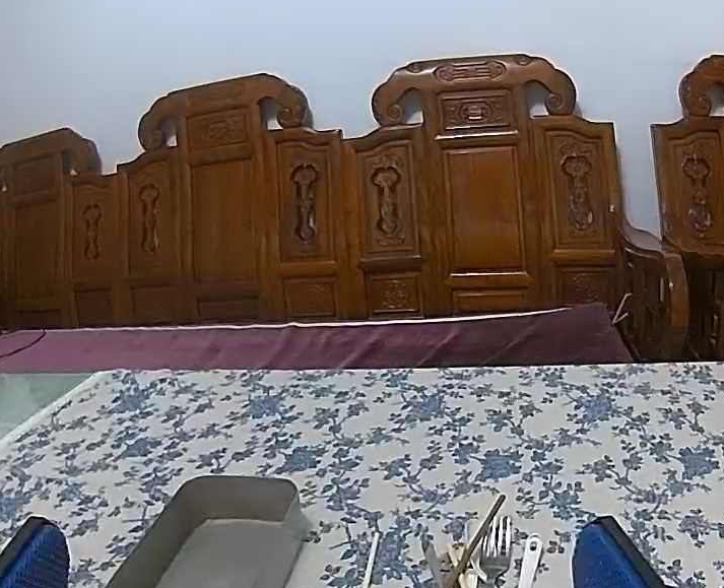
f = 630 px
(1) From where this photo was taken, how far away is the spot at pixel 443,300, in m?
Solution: Roughly 1.57 m.
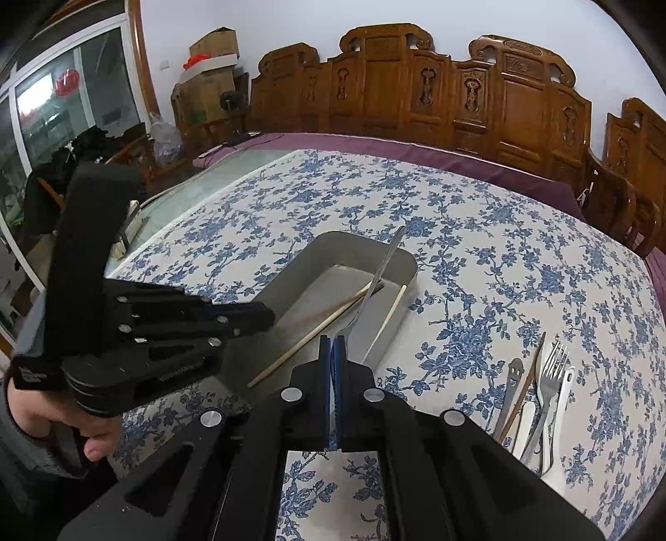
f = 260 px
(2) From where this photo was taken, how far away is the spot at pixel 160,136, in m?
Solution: Roughly 1.31 m.
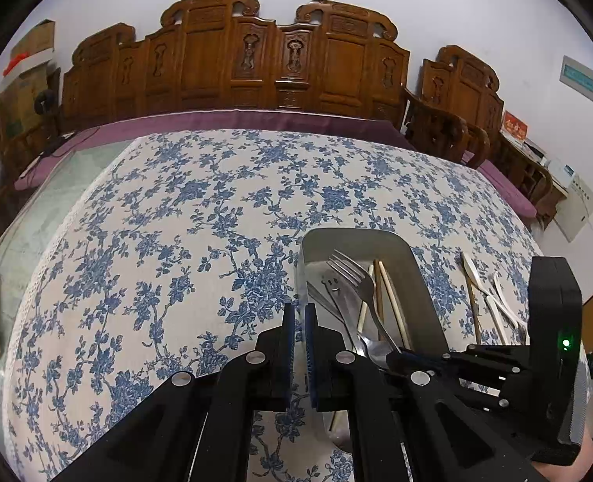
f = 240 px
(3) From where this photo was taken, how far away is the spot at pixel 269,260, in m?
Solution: Roughly 0.28 m.
